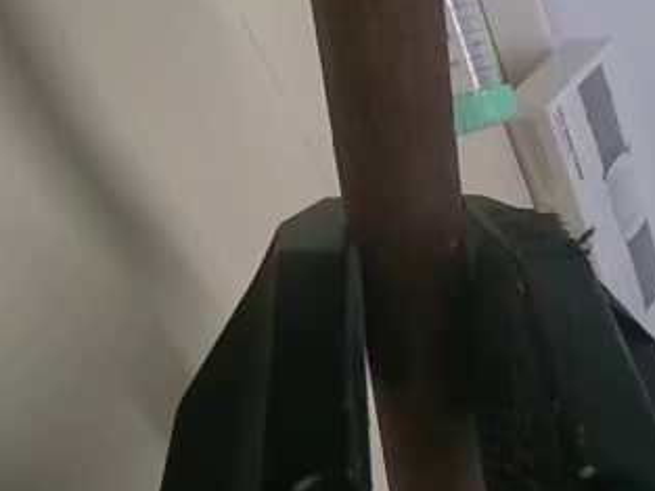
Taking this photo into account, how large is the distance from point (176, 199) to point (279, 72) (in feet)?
0.23

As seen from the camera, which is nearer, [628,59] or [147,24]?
[147,24]

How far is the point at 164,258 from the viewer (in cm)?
13.9

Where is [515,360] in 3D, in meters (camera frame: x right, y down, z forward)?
(0.016, 0.010, 0.073)

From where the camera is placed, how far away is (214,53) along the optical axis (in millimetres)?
174

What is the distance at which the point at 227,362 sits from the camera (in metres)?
0.07

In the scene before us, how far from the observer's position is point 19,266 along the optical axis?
110mm

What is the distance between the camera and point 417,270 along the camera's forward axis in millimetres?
84

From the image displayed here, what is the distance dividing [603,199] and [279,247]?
1.455 feet

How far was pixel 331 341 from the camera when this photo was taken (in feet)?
0.23

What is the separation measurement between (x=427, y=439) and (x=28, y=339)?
0.05 meters

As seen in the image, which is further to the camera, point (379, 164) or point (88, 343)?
point (88, 343)

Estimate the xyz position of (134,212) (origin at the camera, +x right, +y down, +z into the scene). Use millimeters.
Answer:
(-31, -6, 135)

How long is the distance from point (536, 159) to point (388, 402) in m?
0.40

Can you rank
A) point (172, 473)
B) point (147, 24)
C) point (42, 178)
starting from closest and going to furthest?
point (172, 473) < point (42, 178) < point (147, 24)

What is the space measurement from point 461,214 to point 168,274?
0.07 metres

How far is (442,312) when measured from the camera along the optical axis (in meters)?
0.09

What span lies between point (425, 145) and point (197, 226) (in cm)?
7.8

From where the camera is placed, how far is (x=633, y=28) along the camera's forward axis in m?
0.56

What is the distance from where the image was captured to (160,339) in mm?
133

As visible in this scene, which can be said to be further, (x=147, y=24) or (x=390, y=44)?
(x=147, y=24)

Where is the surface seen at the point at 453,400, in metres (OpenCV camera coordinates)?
(0.013, 0.016, 0.091)

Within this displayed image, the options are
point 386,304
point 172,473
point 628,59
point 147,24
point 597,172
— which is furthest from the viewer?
point 628,59
